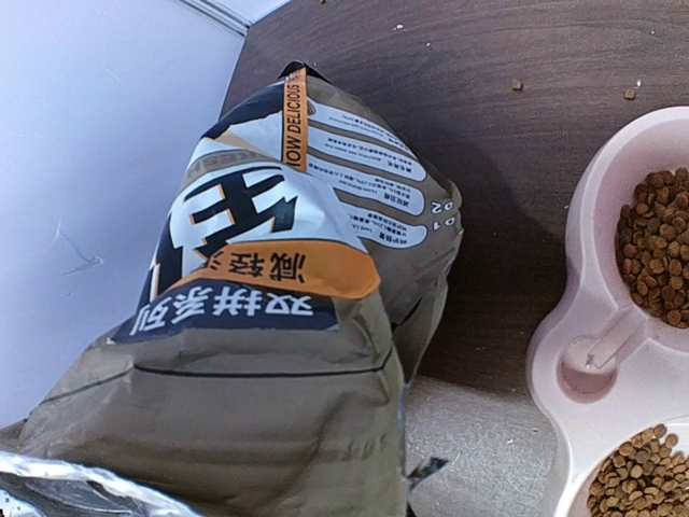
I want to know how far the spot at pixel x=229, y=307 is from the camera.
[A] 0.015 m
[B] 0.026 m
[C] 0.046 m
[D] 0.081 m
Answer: D
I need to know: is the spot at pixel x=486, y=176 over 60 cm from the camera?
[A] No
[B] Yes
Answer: A
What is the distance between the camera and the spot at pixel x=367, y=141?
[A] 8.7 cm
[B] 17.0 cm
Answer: B
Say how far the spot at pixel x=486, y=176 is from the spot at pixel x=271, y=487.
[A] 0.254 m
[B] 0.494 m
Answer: A
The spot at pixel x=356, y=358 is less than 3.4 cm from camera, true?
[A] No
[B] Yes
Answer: A
